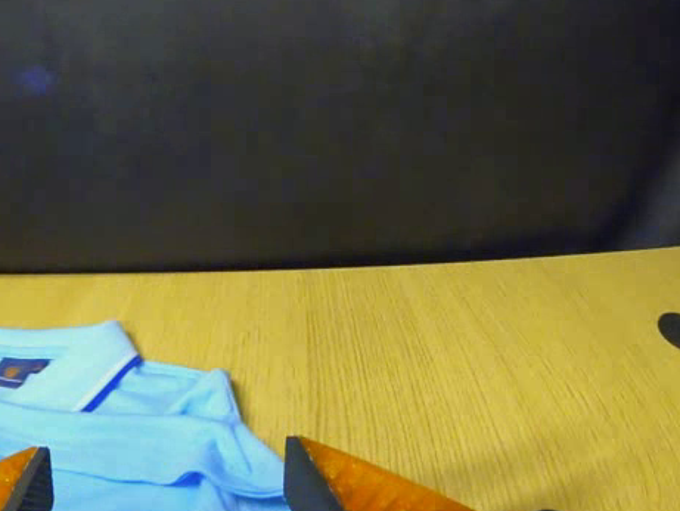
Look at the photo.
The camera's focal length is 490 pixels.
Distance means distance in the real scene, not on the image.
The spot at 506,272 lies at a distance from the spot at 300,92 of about 10in.
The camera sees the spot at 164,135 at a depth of 13in.
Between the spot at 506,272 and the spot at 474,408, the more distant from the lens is the spot at 506,272.
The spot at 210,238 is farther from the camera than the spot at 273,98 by 2in.
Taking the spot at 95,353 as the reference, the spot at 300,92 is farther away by 2in.
